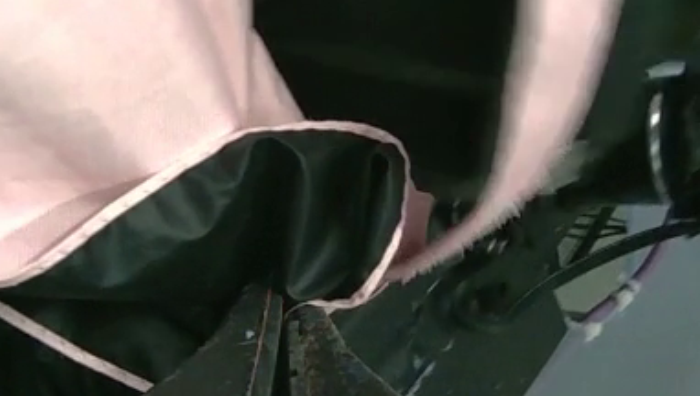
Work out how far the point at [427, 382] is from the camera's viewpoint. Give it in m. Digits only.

0.353

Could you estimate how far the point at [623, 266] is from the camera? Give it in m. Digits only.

0.474

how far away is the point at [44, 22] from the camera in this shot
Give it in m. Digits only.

0.113

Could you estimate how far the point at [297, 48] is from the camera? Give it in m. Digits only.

0.160

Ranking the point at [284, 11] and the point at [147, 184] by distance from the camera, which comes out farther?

point at [284, 11]

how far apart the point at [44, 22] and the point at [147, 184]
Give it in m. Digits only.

0.029

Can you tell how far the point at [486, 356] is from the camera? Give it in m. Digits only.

0.383

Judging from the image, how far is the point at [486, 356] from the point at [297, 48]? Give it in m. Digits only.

0.259

